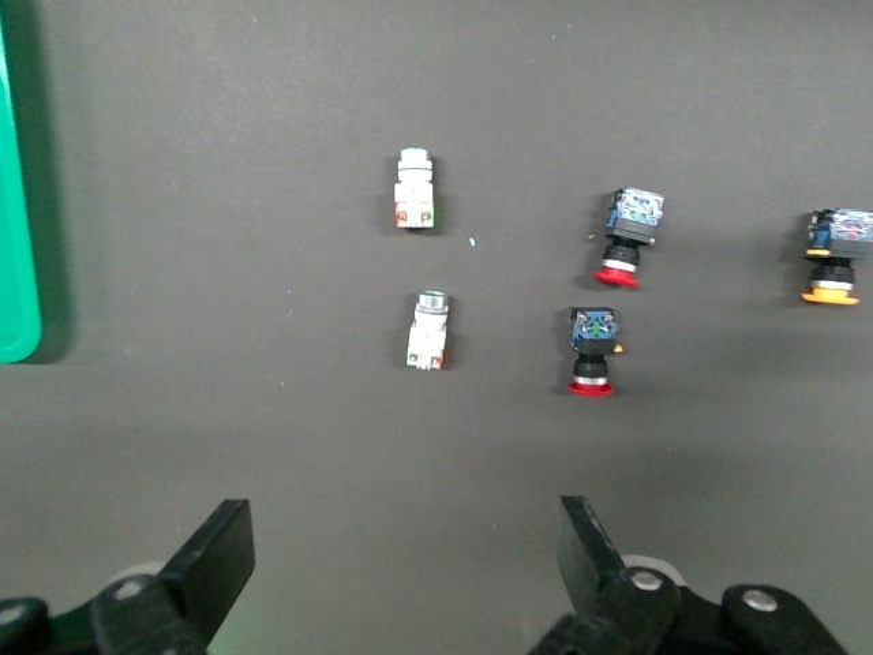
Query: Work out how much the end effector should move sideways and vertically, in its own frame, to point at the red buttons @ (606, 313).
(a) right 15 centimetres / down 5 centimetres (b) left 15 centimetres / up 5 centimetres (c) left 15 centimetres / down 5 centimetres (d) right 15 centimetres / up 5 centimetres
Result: (d)
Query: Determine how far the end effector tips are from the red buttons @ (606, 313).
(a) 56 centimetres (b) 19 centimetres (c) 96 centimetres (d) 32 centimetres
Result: (d)
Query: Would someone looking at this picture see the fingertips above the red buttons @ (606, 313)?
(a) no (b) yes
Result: (a)
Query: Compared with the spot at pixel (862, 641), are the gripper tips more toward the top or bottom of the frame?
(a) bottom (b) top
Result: (b)
